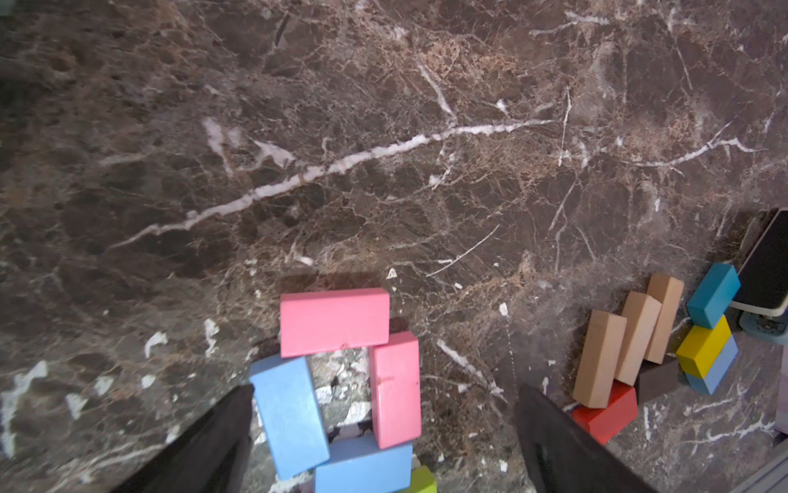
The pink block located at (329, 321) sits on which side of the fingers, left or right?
left
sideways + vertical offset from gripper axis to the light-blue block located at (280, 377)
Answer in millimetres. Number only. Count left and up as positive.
55, -34
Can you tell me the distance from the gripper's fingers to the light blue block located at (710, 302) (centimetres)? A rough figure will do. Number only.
37
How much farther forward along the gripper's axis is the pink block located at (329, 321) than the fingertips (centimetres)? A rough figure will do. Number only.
5
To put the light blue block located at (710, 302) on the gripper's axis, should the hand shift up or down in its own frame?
down
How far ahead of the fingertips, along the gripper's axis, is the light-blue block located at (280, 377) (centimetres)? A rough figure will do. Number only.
4
